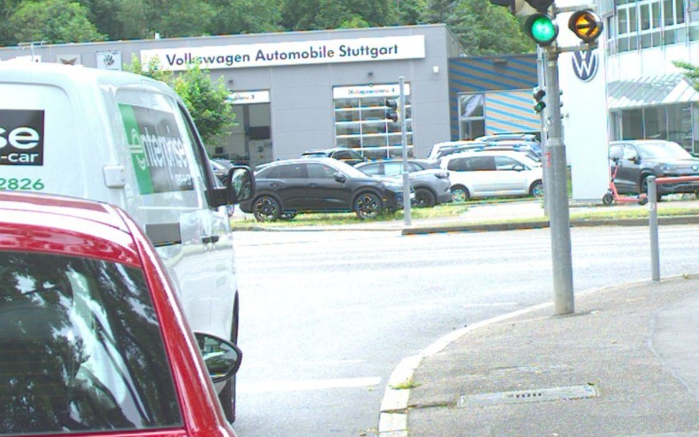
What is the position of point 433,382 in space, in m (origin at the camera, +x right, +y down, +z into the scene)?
(0.51, 0.98, 14.89)

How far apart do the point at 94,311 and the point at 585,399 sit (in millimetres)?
9334

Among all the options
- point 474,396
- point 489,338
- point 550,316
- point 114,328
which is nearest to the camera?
point 114,328

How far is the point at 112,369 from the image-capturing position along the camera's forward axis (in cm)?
457

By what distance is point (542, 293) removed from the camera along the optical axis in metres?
23.6

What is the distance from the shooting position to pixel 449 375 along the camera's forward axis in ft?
49.9

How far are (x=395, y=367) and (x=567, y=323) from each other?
90.6 inches

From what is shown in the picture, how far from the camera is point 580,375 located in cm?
1453

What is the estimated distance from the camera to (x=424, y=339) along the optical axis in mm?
19249

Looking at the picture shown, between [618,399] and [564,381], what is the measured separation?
37.2 inches

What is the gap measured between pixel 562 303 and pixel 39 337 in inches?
721

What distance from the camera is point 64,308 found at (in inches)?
163

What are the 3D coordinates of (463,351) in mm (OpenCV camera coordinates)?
(831, 973, 17980)

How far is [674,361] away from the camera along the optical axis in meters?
15.2

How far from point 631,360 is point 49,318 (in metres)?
10.7

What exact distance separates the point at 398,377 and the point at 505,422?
12.9 feet

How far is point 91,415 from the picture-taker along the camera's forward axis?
14.8ft

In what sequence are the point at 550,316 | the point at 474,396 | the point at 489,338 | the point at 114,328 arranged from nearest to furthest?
the point at 114,328, the point at 474,396, the point at 489,338, the point at 550,316

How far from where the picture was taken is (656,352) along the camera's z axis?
51.8 feet

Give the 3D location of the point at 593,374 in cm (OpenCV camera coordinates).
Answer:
(144, 92, 1457)

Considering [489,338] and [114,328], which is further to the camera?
[489,338]

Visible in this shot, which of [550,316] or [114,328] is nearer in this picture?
[114,328]
